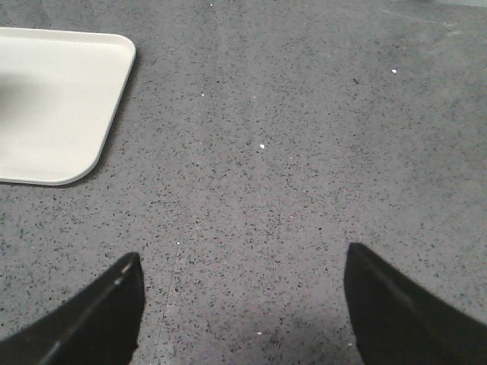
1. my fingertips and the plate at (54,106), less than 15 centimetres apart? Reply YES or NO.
NO.
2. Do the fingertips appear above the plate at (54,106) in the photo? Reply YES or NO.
NO.
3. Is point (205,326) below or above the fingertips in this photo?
Below.
